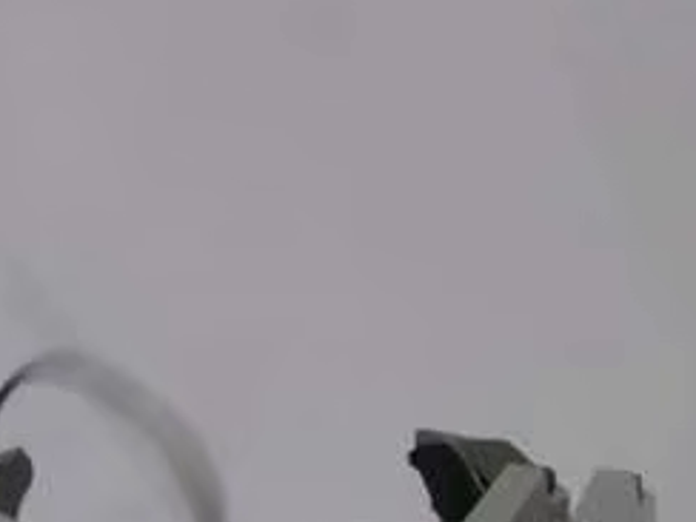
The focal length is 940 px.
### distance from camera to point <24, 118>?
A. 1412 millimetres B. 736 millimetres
B.

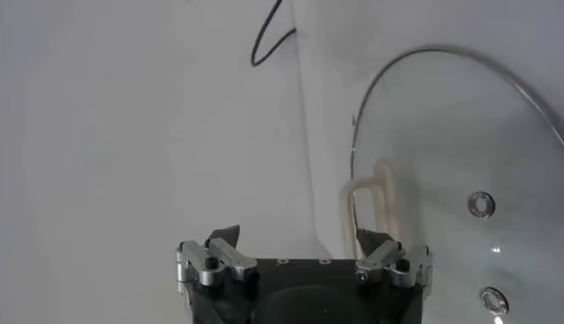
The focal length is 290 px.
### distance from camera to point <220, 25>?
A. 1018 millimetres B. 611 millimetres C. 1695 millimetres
B.

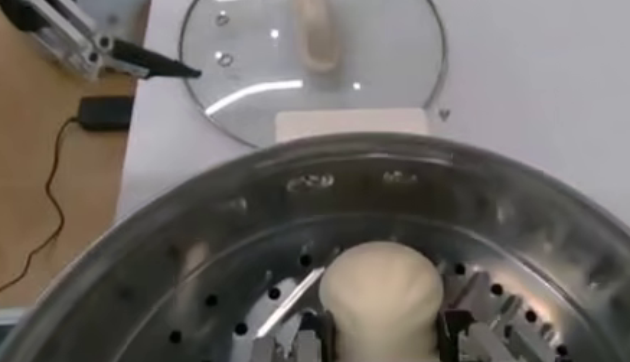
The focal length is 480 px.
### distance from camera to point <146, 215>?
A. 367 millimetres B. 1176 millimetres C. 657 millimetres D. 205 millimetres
D.

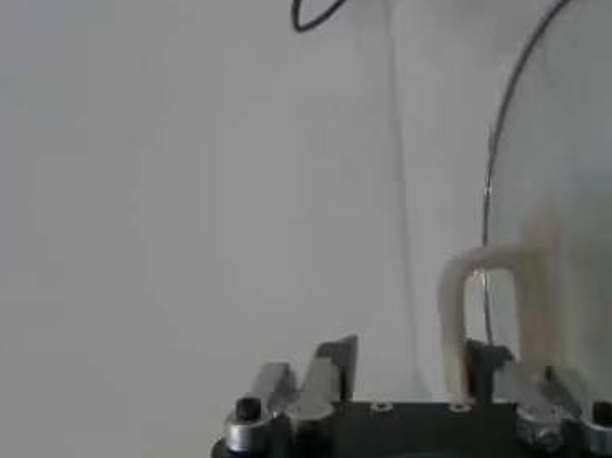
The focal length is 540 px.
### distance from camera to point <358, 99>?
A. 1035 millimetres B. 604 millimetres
B.

